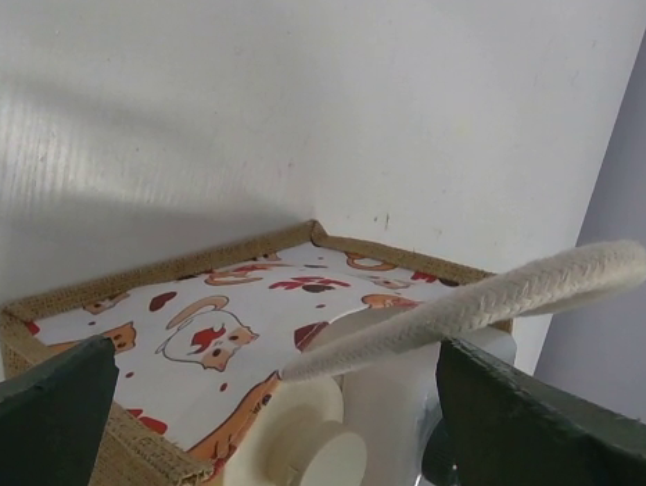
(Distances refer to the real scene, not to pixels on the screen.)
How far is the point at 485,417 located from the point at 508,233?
22.51 inches

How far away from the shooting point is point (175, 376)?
0.20 metres

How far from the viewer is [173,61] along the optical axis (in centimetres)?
28.0

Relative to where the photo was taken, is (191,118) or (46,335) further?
(191,118)

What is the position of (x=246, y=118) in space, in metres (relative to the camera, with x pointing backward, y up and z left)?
(-0.324, 0.073, 0.046)

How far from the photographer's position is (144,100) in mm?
273

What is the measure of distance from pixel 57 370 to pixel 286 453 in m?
0.11

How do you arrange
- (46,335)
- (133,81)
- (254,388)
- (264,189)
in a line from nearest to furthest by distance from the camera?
(254,388)
(46,335)
(133,81)
(264,189)

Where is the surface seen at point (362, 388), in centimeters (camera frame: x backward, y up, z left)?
(-24.1, -6.5, -1.7)

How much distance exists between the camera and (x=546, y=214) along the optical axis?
2.365ft

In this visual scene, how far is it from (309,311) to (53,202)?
13.6 cm

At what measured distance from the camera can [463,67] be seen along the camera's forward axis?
488 mm

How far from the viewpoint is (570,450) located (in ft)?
0.25

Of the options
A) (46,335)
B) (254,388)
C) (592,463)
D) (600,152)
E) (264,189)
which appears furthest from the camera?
(600,152)

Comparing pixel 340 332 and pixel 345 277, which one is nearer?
pixel 340 332

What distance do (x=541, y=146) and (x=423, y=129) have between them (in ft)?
0.82

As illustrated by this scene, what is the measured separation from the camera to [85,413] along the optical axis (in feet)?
0.40

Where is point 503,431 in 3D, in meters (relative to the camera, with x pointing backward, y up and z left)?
(-0.100, -0.034, -0.033)

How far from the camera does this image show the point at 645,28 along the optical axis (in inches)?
31.85

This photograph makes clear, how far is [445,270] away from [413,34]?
8.02 inches

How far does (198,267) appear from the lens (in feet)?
1.04

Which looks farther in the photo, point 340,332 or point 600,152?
point 600,152

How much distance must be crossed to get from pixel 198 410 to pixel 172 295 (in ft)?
0.30
